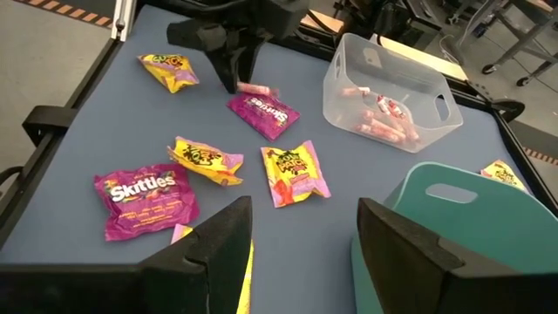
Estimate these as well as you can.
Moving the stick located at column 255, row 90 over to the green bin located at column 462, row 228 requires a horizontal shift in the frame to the right.
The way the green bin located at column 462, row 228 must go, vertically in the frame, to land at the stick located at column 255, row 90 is up.
